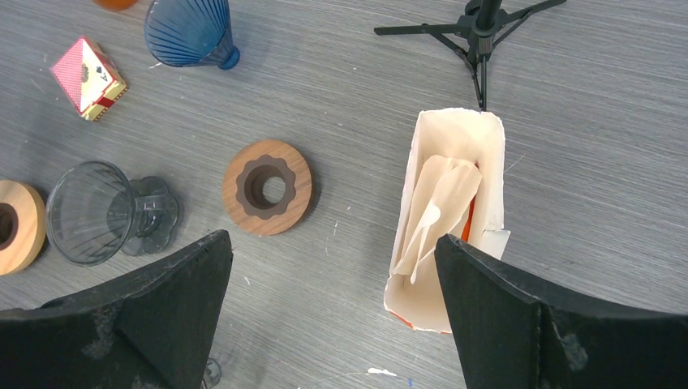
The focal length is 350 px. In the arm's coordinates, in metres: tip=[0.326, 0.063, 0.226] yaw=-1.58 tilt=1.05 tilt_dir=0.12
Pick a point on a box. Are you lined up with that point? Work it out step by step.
Box: pixel (487, 162)
Where the gripper would land if lowered straight down: (379, 250)
Gap right in the picture ≈ 0.083 m
Gap up in the picture ≈ 0.054 m
Picture right, in the arm's axes = (cos(yaw), sin(yaw)) = (cos(-1.58), sin(-1.58)) = (-0.009, -1.000)
Picture up, in the arm's axes = (-sin(yaw), cos(yaw)) = (1.000, -0.009)
Move = gap right * picture right + gap up * picture up = 0.083 * (-0.009, -1.000) + 0.054 * (1.000, -0.009) = (0.053, -0.083) m
Target = tip + move = (0.326, 0.063) + (0.053, -0.083) = (0.379, -0.020) m
Length of the move = sqrt(0.053^2 + (-0.083)^2) = 0.098 m
Lined up (within 0.02 m)? 0.098 >= 0.02, so no
